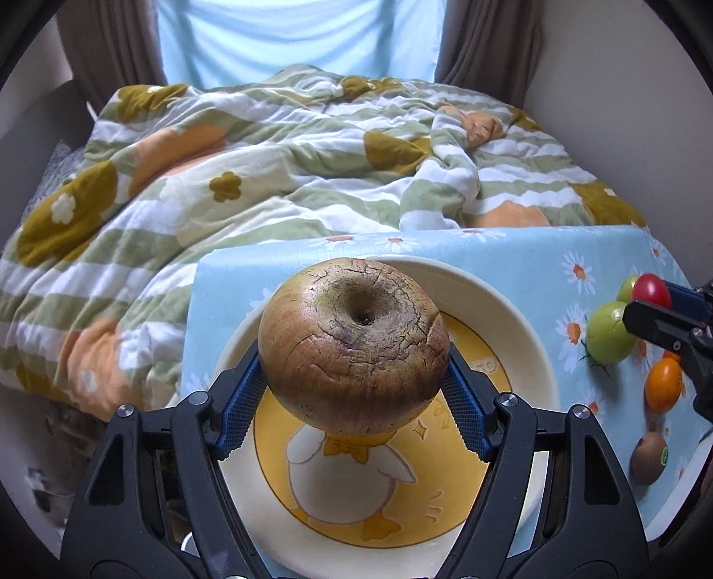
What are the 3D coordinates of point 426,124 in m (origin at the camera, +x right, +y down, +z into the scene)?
(0.201, -0.413, 0.672)

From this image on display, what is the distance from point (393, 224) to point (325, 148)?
0.769 feet

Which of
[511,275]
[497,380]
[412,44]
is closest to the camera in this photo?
[497,380]

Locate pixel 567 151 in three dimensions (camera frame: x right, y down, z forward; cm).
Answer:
(89.2, -50.4, 80.8)

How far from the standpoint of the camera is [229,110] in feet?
1.757

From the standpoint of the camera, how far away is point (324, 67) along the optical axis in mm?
1014

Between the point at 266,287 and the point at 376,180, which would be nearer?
the point at 266,287

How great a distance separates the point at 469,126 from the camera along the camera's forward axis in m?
0.652

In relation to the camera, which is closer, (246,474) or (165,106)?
(246,474)

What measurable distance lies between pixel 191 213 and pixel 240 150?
0.577 feet

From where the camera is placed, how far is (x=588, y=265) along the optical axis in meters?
0.220

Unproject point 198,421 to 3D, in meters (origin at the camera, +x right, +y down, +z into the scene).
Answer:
(-0.044, 0.042, 0.060)

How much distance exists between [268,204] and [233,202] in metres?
0.071

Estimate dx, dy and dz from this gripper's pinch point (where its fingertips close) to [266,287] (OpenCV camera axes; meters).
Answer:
(-0.065, -0.024, 0.064)

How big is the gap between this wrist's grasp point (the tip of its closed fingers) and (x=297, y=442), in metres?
0.069

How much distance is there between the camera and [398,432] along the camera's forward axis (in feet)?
0.452

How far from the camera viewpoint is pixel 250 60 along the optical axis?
909 millimetres

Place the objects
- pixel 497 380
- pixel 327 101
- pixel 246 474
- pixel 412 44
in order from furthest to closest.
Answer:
pixel 412 44, pixel 327 101, pixel 497 380, pixel 246 474

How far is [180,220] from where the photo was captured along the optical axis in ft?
1.416

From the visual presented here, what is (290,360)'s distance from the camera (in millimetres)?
76

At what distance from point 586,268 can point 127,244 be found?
0.699 meters

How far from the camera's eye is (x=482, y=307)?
0.162m

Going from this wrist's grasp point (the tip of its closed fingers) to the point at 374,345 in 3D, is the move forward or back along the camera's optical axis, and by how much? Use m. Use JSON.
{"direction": "back", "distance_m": 0.052}

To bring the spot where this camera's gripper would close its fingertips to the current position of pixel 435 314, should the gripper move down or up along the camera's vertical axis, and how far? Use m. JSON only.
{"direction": "up", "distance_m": 0.019}

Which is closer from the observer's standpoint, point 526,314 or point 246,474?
point 246,474

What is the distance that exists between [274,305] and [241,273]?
12.8 centimetres

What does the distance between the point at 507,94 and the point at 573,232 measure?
124.8 cm
